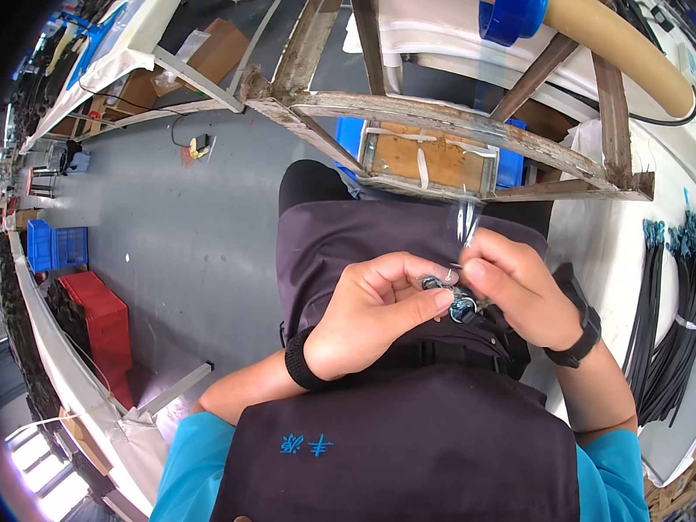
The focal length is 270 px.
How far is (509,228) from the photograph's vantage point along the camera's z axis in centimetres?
42.0

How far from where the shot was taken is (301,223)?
45.5 cm

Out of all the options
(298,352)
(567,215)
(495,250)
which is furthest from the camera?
(567,215)

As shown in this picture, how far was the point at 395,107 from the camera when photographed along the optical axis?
0.177m

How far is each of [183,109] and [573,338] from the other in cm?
163.1

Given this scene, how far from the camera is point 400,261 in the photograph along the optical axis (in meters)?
0.197

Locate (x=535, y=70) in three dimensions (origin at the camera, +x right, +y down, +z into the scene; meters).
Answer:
(0.313, -0.339, 0.289)

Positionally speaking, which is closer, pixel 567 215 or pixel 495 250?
pixel 495 250

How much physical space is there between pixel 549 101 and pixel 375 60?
385 millimetres

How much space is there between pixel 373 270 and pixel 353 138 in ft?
1.883

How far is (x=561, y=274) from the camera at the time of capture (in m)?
0.200

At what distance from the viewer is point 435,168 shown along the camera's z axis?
0.594 meters

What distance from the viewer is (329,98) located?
18.6 cm

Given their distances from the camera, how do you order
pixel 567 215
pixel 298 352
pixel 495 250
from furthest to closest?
pixel 567 215, pixel 298 352, pixel 495 250

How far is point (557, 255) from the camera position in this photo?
0.500 meters

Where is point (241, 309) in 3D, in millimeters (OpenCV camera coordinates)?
(-511, 225, 1200)

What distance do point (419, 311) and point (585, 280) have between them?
16.90 inches

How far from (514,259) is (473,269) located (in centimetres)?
3.4

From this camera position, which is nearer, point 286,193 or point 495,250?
point 495,250

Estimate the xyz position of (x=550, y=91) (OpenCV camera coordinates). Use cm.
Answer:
(41.9, -37.3, 36.3)

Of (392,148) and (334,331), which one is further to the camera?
(392,148)

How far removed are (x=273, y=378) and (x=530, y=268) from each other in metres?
0.235

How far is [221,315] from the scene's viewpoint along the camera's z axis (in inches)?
47.99
